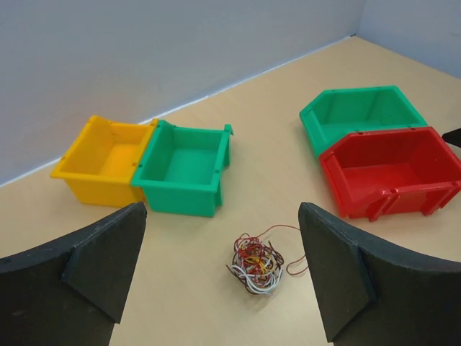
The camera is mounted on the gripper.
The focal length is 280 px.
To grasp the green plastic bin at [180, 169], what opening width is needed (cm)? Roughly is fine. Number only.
12
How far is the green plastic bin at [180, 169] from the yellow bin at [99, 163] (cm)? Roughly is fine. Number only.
14
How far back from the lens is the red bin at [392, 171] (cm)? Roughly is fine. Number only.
49
